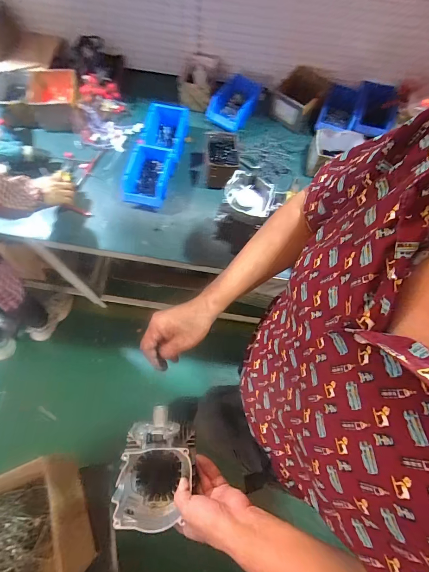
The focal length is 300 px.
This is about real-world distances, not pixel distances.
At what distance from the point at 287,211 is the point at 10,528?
104.0 centimetres

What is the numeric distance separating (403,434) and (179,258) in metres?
0.734

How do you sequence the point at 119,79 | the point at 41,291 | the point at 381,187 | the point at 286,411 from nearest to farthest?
1. the point at 381,187
2. the point at 286,411
3. the point at 119,79
4. the point at 41,291

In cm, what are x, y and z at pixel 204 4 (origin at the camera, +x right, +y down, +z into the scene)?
(-3.2, -87.2, 91.8)

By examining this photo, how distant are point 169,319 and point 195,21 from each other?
41.12 inches

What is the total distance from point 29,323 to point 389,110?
1.713 m

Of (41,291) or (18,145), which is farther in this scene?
(41,291)

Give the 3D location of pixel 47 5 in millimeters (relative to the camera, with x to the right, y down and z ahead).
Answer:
(-565, -948, 1000)

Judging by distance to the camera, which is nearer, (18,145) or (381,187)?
(381,187)

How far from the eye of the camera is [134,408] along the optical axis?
5.019 ft

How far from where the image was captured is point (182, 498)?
1.382 feet

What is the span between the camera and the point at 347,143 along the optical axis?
97.8 centimetres

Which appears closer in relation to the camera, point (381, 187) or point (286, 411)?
point (381, 187)

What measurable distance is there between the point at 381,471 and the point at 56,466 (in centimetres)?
87.6

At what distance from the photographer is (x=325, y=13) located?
0.861 meters

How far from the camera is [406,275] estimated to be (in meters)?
0.196

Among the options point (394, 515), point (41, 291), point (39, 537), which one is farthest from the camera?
point (41, 291)

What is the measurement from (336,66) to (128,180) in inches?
30.83

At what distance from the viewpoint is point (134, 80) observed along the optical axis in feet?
3.741

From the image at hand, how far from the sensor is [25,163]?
91.3 centimetres

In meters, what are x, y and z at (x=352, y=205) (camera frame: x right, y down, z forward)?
(0.141, -0.082, 0.302)

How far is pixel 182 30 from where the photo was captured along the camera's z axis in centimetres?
100.3

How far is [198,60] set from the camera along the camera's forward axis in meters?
1.038
